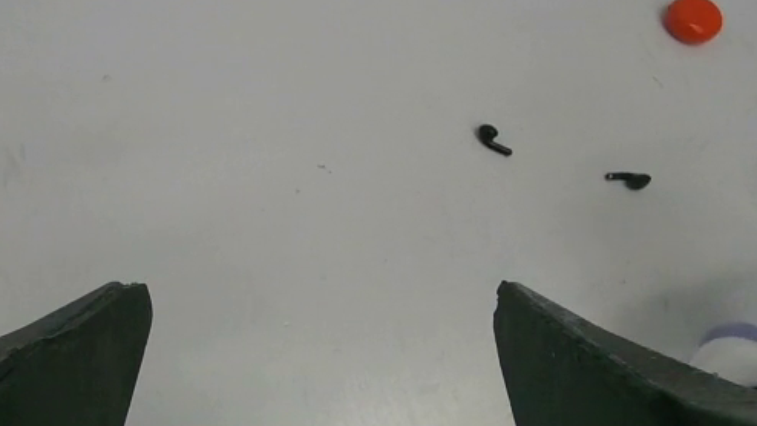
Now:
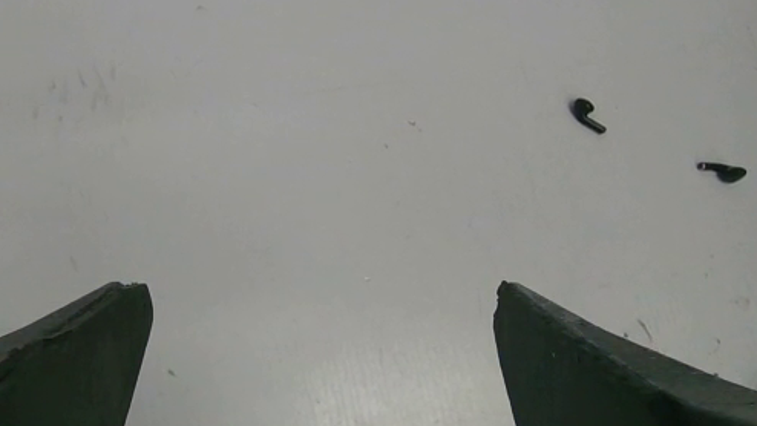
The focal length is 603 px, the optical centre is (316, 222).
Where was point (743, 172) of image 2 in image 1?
[648, 178]
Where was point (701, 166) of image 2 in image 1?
[608, 176]
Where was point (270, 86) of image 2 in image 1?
[179, 145]
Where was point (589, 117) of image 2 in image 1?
[494, 141]
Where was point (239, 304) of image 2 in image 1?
[161, 362]
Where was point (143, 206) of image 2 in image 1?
[59, 276]
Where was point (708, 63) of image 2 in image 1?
[607, 77]
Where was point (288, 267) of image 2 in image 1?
[208, 320]
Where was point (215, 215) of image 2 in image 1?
[132, 277]
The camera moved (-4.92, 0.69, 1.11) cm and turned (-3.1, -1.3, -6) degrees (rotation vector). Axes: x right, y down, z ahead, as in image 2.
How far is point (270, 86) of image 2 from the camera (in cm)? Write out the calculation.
Same point in image 1: (179, 145)
Lens distortion: small
With the camera's turn undone = (179, 145) rotated by (3.1, 1.3, 6) degrees = (203, 99)
Disparity in x = 203 - 270 = -67 px
Pixels from centre = 203 - 316 = -113 px
Depth = (focal length · move right - pixels from centre · move ahead) / disparity = (603 · (-4.92) - (-113) · 1.11) / (-67) = (-2966.76 - (-125.43)) / (-67) = -2841.33 / (-67) = 42.4 cm
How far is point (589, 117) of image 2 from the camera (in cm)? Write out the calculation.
Same point in image 1: (494, 141)
Lens distortion: small
With the camera's turn undone = (494, 141) rotated by (3.1, 1.3, 6) degrees = (520, 127)
Disparity in x = 520 - 589 = -69 px
Pixels from centre = 520 - 316 = 204 px
Depth = (focal length · move right - pixels from centre · move ahead) / disparity = (603 · (-4.92) - 204 · 1.11) / (-69) = (-2966.76 - 226.44) / (-69) = -3193.2 / (-69) = 46.3 cm
